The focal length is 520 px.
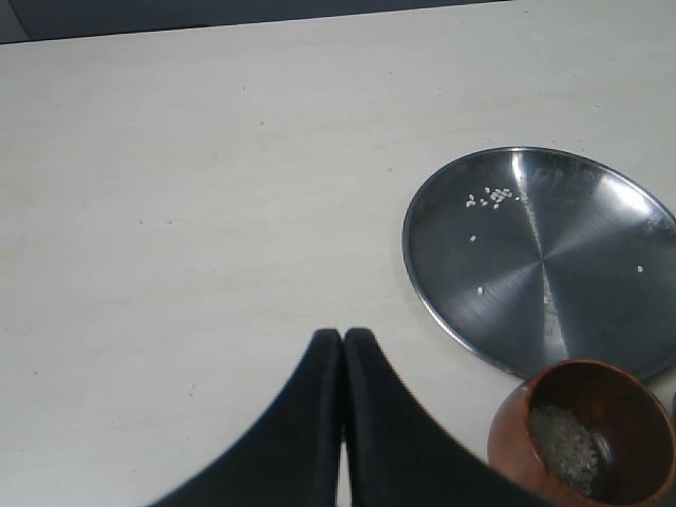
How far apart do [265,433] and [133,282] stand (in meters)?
0.32

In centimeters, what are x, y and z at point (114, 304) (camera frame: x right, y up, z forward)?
(-15.1, -5.1, 35.6)

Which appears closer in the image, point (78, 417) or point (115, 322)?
point (78, 417)

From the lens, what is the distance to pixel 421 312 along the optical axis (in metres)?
0.35

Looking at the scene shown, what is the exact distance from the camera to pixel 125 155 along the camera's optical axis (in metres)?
0.44

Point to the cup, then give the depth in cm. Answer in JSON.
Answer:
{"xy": [613, 396], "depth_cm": 26.0}

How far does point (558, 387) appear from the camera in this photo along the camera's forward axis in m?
0.27

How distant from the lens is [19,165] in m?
0.43

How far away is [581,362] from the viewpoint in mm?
248

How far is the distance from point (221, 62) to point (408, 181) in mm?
235

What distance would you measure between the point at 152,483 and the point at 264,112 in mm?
311

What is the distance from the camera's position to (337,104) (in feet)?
1.59

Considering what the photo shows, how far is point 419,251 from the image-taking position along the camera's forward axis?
37.1 centimetres

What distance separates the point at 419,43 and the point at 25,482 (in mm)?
489

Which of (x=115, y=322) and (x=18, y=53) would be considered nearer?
(x=115, y=322)

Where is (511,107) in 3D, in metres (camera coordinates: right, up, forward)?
(0.161, 0.113, 0.479)

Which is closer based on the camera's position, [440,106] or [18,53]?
[440,106]

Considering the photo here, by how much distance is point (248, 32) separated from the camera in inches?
21.77
